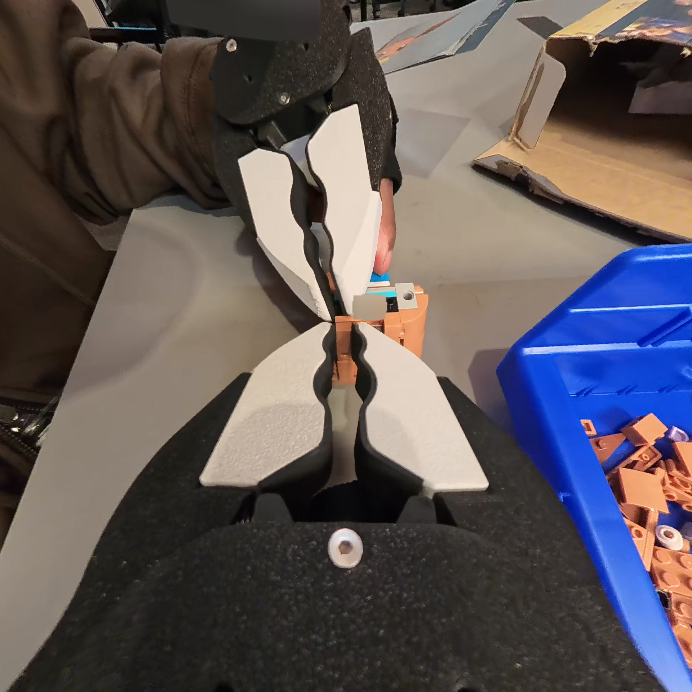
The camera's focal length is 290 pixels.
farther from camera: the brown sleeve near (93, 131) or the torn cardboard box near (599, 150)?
The torn cardboard box is the farther one.

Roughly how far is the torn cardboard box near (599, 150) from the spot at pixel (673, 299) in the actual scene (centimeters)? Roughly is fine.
Roughly 29 centimeters in a straight line.

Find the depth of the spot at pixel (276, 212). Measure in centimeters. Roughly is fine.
I'd say 14 centimeters.

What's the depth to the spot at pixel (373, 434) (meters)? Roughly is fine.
Roughly 0.08 meters.

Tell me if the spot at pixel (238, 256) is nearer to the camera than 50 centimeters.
yes

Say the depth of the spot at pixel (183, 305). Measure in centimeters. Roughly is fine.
Close to 23 centimeters.

